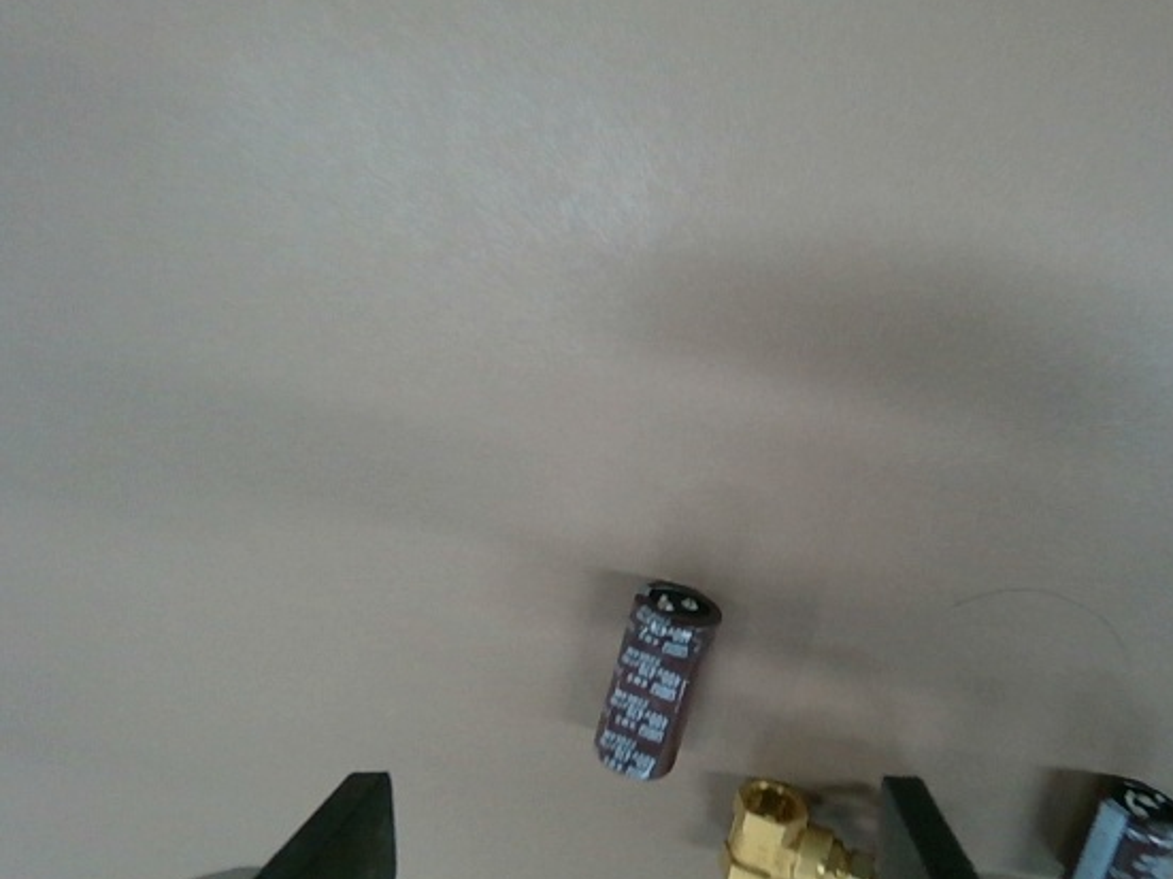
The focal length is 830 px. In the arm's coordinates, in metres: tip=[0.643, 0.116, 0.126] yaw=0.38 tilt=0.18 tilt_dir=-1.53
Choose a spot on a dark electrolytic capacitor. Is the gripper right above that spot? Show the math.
Dark electrolytic capacitor: at (673, 622)
Spot straight below the gripper: (673, 627)
Offset right in the picture ≈ 0.000 m
Offset up in the picture ≈ 0.001 m
Picture right, in the arm's axes = (cos(yaw), sin(yaw)) = (cos(0.38), sin(0.38)) = (0.929, 0.371)
Picture up, in the arm's axes = (-sin(yaw), cos(yaw)) = (-0.371, 0.929)
Move = offset right × picture right + offset up × picture up = 0.000 × (0.929, 0.371) + 0.001 × (-0.371, 0.929) = (0.000, 0.001) m
New position = tip + move = (0.643, 0.116) + (0.000, 0.001) = (0.643, 0.117) m
Distance to move = √(0.000² + 0.001²) = 0.001 m
Lined up (within 0.02 m)? 0.001 < 0.02, so yes
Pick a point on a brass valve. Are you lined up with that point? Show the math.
Brass valve: at (778, 850)
Spot straight below the gripper: (673, 627)
Offset right in the picture ≈ 0.034 m
Offset up in the picture ≈ -0.088 m
Picture right, in the arm's axes = (cos(yaw), sin(yaw)) = (cos(0.38), sin(0.38)) = (0.929, 0.371)
Picture up, in the arm's axes = (-sin(yaw), cos(yaw)) = (-0.371, 0.929)
Move = offset right × picture right + offset up × picture up = 0.034 × (0.929, 0.371) + (-0.088) × (-0.371, 0.929) = (0.064, -0.069) m
New position = tip + move = (0.643, 0.116) + (0.064, -0.069) = (0.707, 0.047) m
Distance to move = √(0.064² + (-0.069)²) = 0.094 m
Lined up (within 0.02 m)? 0.094 ≥ 0.02, so no
